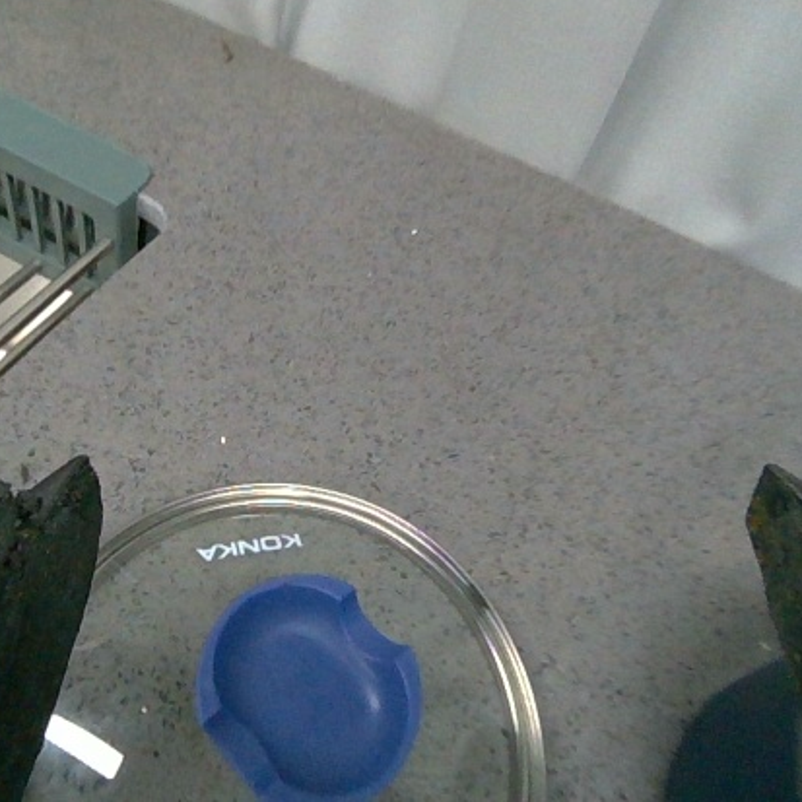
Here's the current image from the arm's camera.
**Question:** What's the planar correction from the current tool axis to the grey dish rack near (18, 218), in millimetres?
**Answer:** 197 millimetres to the left / 89 millimetres down

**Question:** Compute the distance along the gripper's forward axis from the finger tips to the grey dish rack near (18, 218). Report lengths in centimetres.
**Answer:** about 34.0 centimetres

